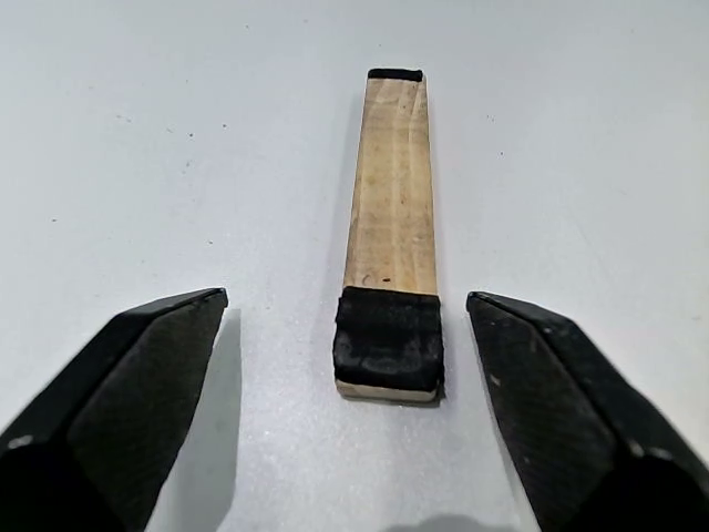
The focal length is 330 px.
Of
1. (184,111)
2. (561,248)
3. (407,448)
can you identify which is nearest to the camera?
(407,448)

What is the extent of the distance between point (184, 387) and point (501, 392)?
71mm

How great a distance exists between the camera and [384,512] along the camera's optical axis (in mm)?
77

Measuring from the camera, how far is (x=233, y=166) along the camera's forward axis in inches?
5.26

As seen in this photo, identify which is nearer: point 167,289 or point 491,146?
point 167,289

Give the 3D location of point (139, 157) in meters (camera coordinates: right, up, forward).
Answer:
(-0.088, 0.051, 0.136)

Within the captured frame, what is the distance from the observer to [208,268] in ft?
0.361

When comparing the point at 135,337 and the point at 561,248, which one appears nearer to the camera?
the point at 135,337

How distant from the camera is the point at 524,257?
11.3 cm

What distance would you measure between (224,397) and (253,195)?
73 millimetres

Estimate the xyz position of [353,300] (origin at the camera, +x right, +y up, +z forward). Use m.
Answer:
(-0.001, -0.005, 0.091)

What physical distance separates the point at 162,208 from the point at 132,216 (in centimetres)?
1.0

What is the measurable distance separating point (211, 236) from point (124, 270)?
29 millimetres

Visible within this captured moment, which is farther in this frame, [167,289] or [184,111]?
[184,111]

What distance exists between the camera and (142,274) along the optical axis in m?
0.109

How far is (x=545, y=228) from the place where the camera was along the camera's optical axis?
12.0cm

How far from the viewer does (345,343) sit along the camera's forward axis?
0.085m

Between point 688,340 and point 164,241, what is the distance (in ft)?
0.550

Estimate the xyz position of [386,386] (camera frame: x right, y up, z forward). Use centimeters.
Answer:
(0.7, -2.5, 8.2)

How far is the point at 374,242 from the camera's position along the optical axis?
0.330 ft

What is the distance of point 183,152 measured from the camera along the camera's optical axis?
13.8 centimetres

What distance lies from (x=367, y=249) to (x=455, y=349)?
3.9 cm

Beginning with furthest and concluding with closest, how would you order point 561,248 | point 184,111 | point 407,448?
1. point 184,111
2. point 561,248
3. point 407,448
